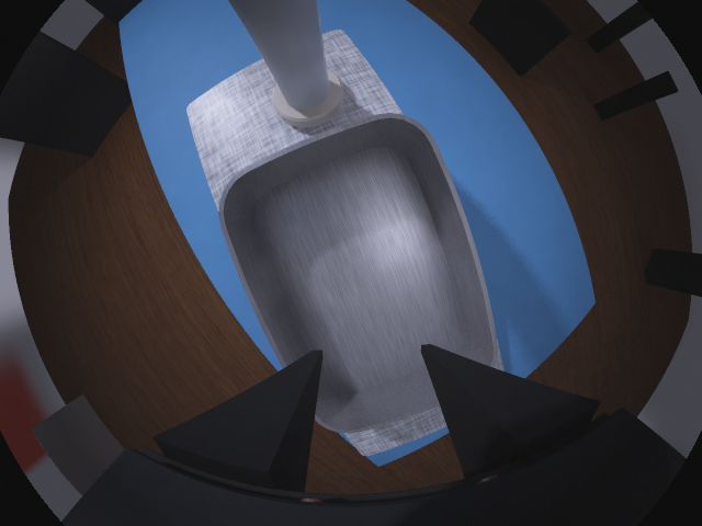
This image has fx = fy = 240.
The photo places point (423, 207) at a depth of 0.271 metres.
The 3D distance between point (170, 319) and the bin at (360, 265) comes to 1.178 metres.
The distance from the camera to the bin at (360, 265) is 0.279 metres.
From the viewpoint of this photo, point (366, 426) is 0.223 metres away.
